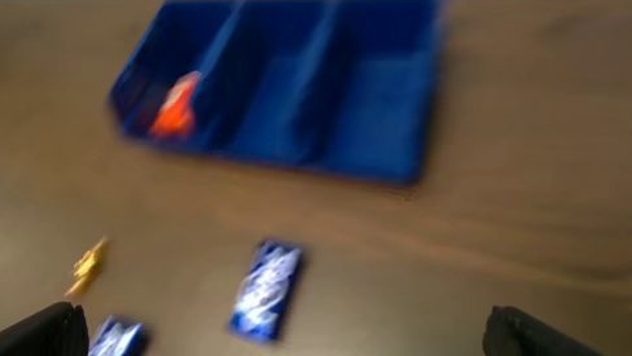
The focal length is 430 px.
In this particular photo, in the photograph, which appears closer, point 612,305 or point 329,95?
point 612,305

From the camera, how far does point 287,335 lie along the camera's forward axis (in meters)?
0.340

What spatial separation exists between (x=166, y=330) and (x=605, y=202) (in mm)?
367

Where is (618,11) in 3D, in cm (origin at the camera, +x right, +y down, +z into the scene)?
(29.0, -16.1, 43.0)

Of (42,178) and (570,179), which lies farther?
(42,178)

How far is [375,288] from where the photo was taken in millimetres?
345

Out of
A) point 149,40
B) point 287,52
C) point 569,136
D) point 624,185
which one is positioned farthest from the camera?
point 287,52

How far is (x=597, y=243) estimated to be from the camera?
328mm

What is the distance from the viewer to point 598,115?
0.378m

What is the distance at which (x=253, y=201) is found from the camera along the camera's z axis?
410 millimetres

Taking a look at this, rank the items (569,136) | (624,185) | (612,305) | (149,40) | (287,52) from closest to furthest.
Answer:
(612,305), (624,185), (569,136), (149,40), (287,52)

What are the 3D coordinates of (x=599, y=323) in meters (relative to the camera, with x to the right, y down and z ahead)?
(0.191, 0.098, 0.301)

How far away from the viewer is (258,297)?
1.103 feet

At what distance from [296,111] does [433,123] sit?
138 millimetres

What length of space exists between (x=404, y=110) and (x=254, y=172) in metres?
0.158

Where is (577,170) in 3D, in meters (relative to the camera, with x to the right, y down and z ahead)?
(0.209, -0.006, 0.358)

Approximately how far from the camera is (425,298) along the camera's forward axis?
0.332 m

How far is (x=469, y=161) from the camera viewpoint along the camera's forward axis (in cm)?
38.3

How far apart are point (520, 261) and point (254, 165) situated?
24.8cm

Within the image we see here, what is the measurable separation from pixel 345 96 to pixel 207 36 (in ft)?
0.604

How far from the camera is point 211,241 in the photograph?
15.63 inches

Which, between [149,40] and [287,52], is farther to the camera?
[287,52]

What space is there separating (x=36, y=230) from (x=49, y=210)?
0.025 m
